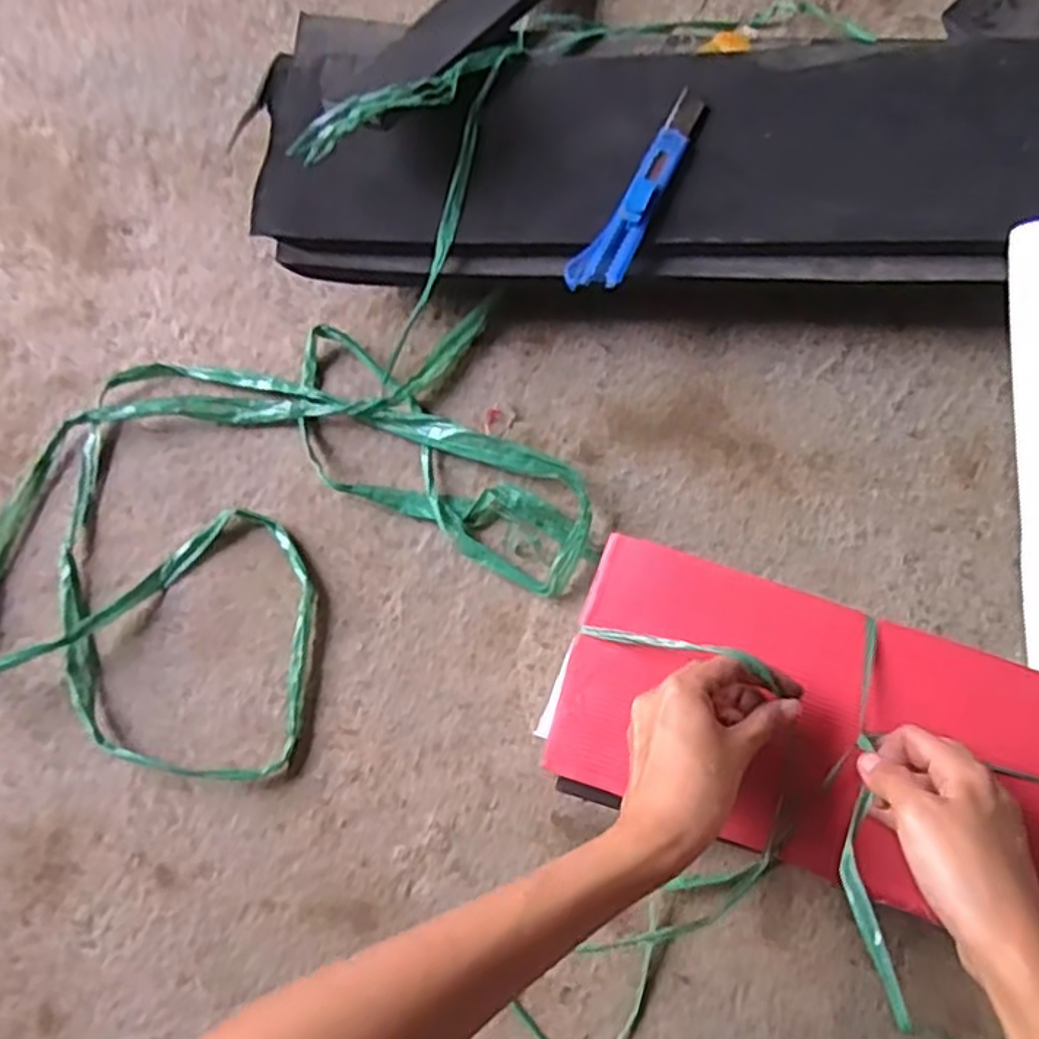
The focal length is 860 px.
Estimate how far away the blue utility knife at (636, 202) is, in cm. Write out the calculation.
Edge pixels: (701, 98), (571, 291)
Physical span across the view ≈ 15.3 cm
Span in pixels = √((701 - 571)² + (291 - 98)²) = 233 px
Depth = focal length · physical span / span in pixels = 860 · 15.3 / 233 = 56.5 cm
